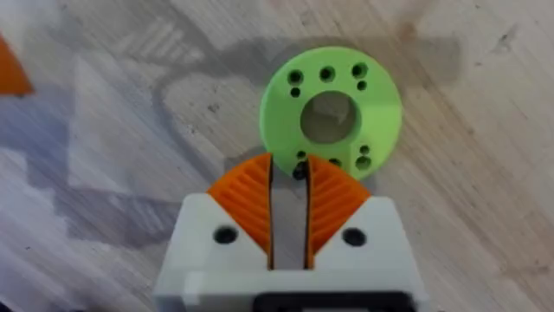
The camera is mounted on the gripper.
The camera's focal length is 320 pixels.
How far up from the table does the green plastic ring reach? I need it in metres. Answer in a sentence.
The green plastic ring stands 0.02 m high.
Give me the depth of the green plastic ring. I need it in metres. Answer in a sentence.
From the viewpoint of this photo, the green plastic ring is 0.20 m away.
